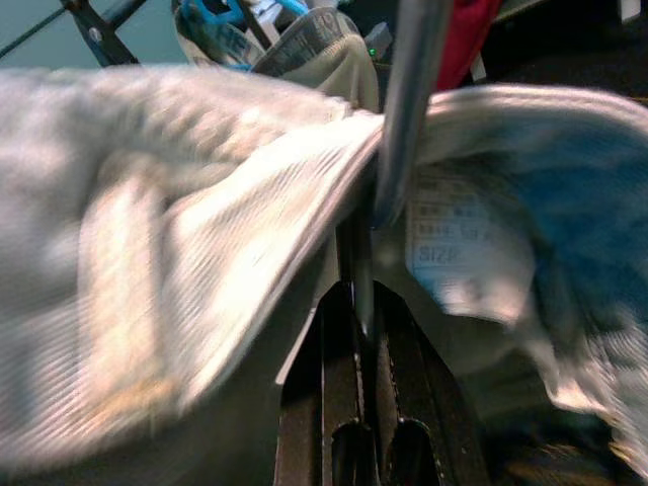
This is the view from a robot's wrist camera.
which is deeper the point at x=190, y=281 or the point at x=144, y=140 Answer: point at x=144, y=140
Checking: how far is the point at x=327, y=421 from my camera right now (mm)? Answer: 65
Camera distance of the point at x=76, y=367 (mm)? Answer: 69
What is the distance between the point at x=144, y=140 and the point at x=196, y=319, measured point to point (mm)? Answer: 51
